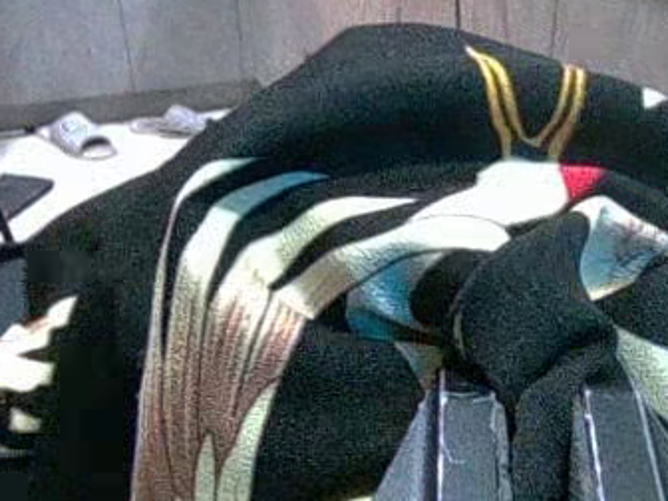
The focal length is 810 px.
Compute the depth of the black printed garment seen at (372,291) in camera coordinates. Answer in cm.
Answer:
Estimated at 10.5 cm.
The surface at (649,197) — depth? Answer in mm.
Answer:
114 mm, roughly.
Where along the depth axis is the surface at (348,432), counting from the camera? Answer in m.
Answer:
Close to 0.102 m.
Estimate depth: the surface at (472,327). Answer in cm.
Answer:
Roughly 9.5 cm.
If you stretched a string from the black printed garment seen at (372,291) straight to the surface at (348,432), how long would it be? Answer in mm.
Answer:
Roughly 18 mm in a straight line.
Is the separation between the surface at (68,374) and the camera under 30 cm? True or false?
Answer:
True
